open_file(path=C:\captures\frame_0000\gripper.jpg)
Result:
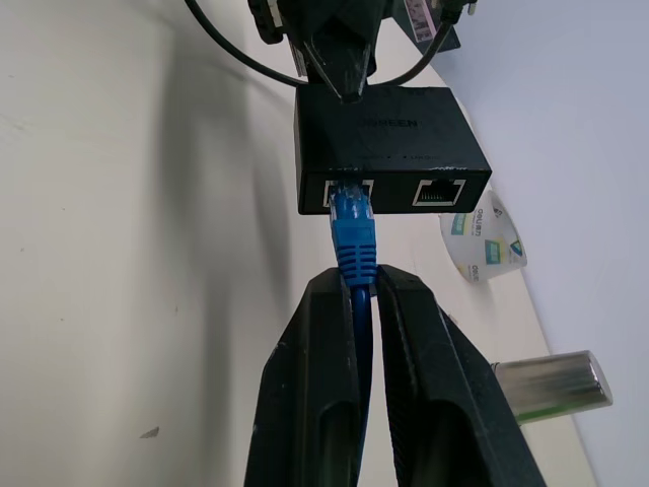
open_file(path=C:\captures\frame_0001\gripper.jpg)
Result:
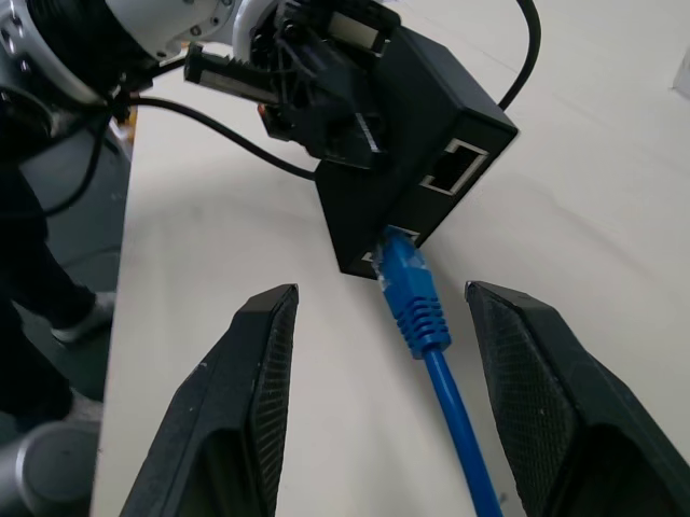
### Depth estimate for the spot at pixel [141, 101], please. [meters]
0.246 m

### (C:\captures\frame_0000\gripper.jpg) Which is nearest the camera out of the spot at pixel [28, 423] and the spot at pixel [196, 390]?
the spot at pixel [28, 423]

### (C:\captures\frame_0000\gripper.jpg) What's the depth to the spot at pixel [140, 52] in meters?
0.204 m

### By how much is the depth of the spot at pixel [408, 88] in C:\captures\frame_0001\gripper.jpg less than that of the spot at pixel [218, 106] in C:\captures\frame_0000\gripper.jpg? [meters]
0.112 m

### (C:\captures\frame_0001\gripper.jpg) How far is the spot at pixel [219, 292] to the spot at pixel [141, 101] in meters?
0.120 m

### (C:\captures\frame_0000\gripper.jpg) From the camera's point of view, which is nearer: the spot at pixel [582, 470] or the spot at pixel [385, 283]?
the spot at pixel [385, 283]

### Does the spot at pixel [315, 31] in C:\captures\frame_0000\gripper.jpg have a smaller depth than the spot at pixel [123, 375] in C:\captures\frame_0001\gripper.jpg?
yes

